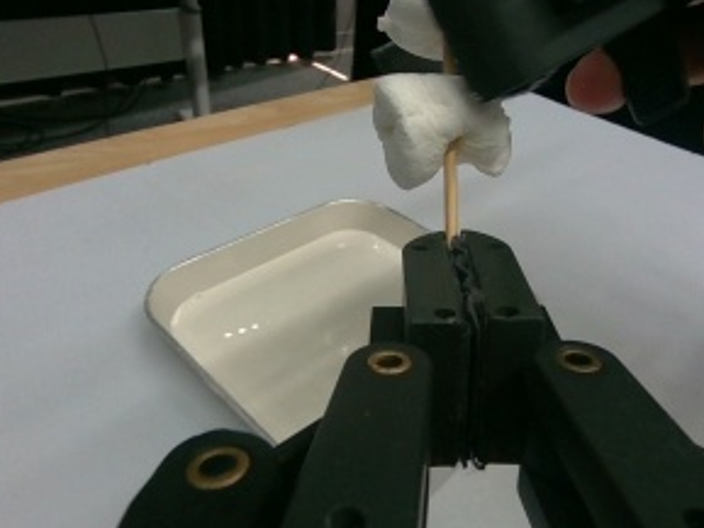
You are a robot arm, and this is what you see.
Query: Estimate depth: the white tray seen at (x=254, y=322). Roughly is fine.
Result: Roughly 262mm from the viewpoint.
Query: Depth estimate for the point at (x=205, y=268), please. Roughly is fine.
Result: It's 275mm away.
Query: Say the depth of the point at (x=235, y=69). Roughly is fine.
Result: Close to 2298mm.
Query: Now find how far the white tray seen at (x=254, y=322) is from the point at (x=232, y=120). Roughly is fine.
Result: Estimated: 292mm.
Query: From this vantage point, how far off is the point at (x=429, y=86)? Roughly is fine.
Result: About 82mm from the camera.
Query: What distance separates the point at (x=62, y=264) from the camera? Roughly is fine.
Result: It's about 293mm away.
Query: From where this photo was taken, how far away is the point at (x=675, y=203)? Roughly is fine.
Result: Estimated at 392mm.
Query: The point at (x=232, y=120) and the point at (x=330, y=390): which of them is farther from the lens?
Result: It would be the point at (x=232, y=120).
